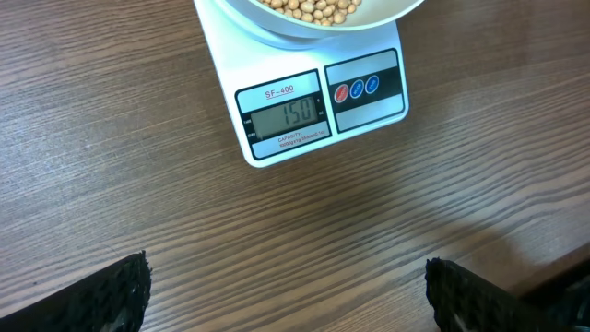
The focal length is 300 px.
How far should you strafe to line up with the grey display? Tell me briefly. Answer: Close to 0.3 in to the left.
How far must the end effector move forward until its tips are level with the grey display? Tell me briefly. Answer: About 6.1 in.
I need to line up with the white scale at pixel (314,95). How far sideways? Tell me briefly. Answer: Looks like 0.6 in to the right.
